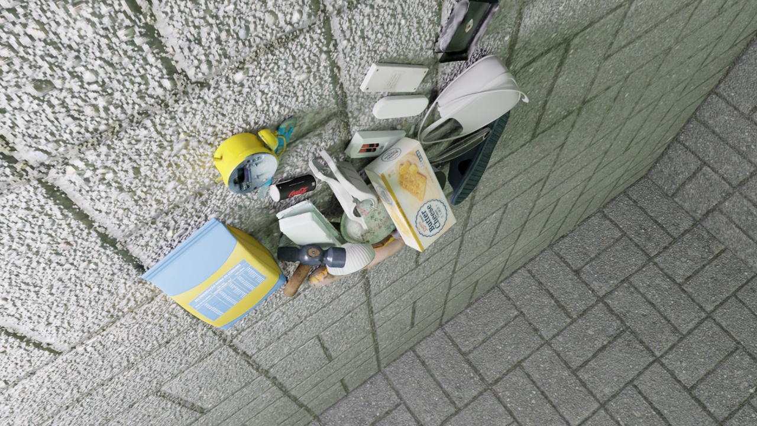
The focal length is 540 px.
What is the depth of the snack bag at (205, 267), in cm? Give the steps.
Edges: (179, 305), (259, 241)
Real size ~ 17.9 cm
Size in the image = sqrt((259 - 179)**2 + (305 - 241)**2) = 102 px
Distance = focal length * real size / size in the image = 540 * 17.9 / 102 = 94.8 cm
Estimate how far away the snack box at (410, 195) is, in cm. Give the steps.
Edges: (388, 149), (437, 239)
Real size ~ 20.1 cm
Size in the image = sqrt((437 - 388)**2 + (239 - 149)**2) = 102 px
Distance = focal length * real size / size in the image = 540 * 20.1 / 102 = 106.4 cm
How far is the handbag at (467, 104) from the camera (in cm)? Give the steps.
Edges: (418, 136), (515, 81)
Real size ~ 22.6 cm
Size in the image = sqrt((515 - 418)**2 + (136 - 81)**2) = 112 px
Distance = focal length * real size / size in the image = 540 * 22.6 / 112 = 109.0 cm
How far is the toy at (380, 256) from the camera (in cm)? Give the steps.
Edges: (309, 282), (403, 240)
Real size ~ 25.6 cm
Size in the image = sqrt((403 - 309)**2 + (282 - 240)**2) = 103 px
Distance = focal length * real size / size in the image = 540 * 25.6 / 103 = 134.2 cm
